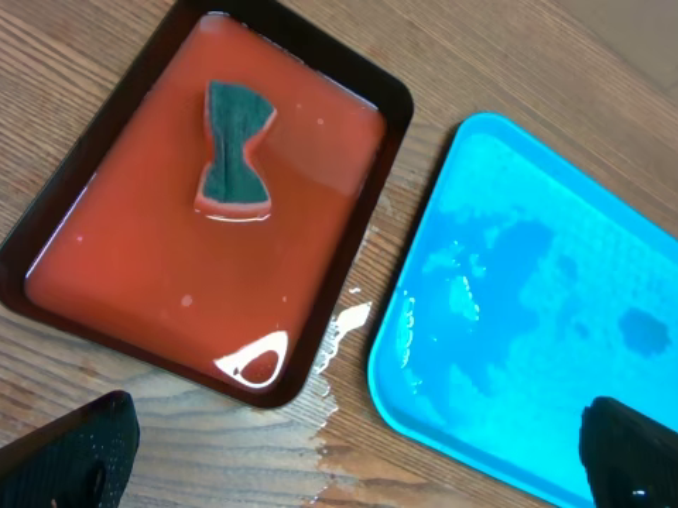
[request] Sideways move to line up with the tray at x=558, y=309, please. No need to be exact. Use a full sentence.
[reply] To be in line with the tray at x=558, y=309, the fingertips should slide 7 inches right.
[request] How far ahead of your fingertips is the tray at x=558, y=309, counting only the way the gripper faces? No need to be exact. Use a full sentence.
[reply] Only counting the approach direction, the tray at x=558, y=309 is forward of the fingertip plane by 12 inches.
